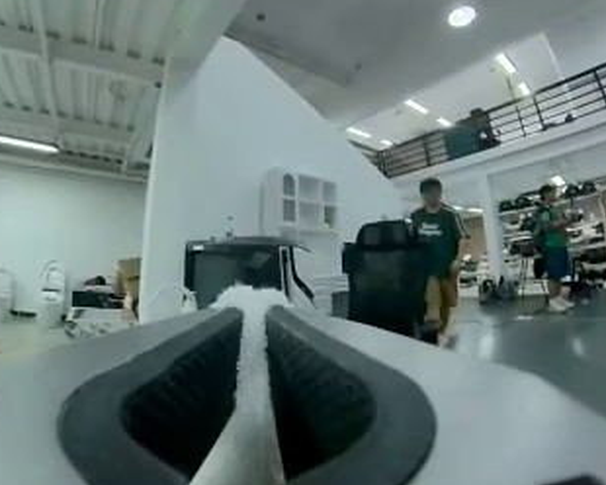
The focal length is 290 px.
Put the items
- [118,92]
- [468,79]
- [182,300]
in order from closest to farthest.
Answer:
1. [182,300]
2. [118,92]
3. [468,79]

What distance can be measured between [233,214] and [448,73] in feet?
18.025

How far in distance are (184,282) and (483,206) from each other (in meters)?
5.718

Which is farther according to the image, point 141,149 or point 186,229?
point 141,149

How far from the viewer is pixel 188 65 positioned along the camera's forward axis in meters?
1.858

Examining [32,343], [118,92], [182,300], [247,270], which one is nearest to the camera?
[247,270]

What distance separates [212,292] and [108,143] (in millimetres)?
3167

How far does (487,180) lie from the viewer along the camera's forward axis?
17.638 feet

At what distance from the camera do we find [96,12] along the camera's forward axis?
1.365m

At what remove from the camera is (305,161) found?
3690 mm

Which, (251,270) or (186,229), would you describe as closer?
(251,270)

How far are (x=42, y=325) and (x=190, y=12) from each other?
483.4 centimetres

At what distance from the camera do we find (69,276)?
406.4 cm

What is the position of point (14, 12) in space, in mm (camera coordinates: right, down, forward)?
(-2166, -1600, 1109)

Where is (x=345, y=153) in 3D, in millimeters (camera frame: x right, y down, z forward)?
(653, -1300, 4274)

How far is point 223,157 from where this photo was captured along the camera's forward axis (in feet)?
9.521

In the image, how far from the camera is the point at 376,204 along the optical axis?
4.617 meters

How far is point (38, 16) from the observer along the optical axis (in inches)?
43.23

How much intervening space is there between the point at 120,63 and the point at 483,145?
6.466m

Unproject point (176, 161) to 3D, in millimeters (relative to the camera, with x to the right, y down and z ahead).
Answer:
(-858, -530, 1828)

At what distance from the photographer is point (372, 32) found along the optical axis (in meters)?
5.487

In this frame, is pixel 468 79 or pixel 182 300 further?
pixel 468 79

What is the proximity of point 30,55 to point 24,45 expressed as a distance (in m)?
0.098
